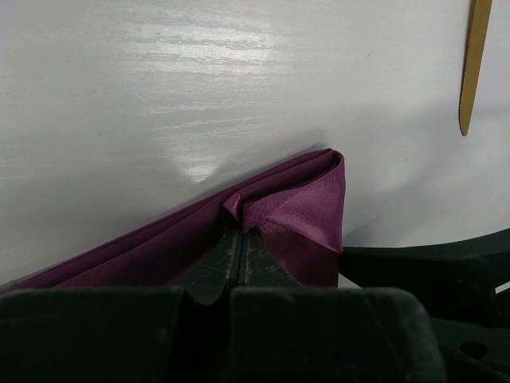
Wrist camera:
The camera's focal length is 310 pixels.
**Question:** Must the end effector translate rightward to align with the cloth at (292, 201)?
**Answer:** Yes.

**Question:** hmm, the gold blade at (473, 43)... left of my hand or right? Tell me briefly.
**Answer:** I'd say right.

**Question:** remaining end effector advance to the gold blade at (473, 43)? Tell me briefly.
**Answer:** The gold blade at (473, 43) is 12 centimetres ahead.

